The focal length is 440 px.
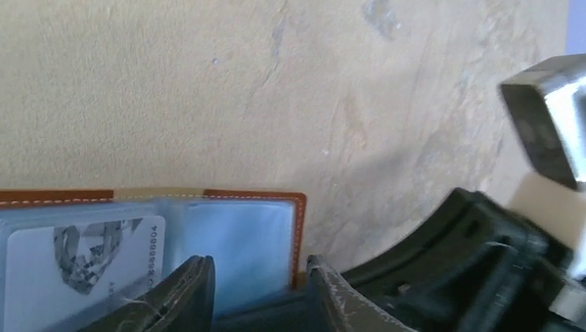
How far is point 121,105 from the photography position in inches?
6.04

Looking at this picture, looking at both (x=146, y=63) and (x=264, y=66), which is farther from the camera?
(x=264, y=66)

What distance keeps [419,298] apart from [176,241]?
0.089m

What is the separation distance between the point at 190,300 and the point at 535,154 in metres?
0.134

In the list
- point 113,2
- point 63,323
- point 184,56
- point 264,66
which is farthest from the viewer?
point 264,66

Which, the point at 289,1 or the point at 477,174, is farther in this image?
the point at 477,174

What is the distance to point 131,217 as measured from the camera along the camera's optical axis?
0.469 ft

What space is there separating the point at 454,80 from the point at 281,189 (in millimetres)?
181

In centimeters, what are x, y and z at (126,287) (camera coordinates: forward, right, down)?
(14.3, -5.6, 4.1)

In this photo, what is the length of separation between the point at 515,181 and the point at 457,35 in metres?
0.188

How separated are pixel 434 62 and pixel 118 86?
0.719 feet

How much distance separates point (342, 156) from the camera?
242 millimetres

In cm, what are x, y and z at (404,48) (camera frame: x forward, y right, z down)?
(27.4, 6.8, -7.1)

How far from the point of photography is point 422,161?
305mm

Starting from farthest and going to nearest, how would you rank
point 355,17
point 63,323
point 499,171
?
point 499,171
point 355,17
point 63,323

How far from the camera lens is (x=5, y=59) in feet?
0.420

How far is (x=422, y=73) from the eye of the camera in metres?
0.293

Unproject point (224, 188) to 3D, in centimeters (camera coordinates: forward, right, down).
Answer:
(18.8, -3.0, 1.0)

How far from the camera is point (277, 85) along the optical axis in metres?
0.204

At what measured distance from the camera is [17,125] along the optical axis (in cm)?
13.1

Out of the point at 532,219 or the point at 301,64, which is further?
the point at 301,64

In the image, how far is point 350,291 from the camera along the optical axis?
0.106 metres

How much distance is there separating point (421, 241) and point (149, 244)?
10.2 cm
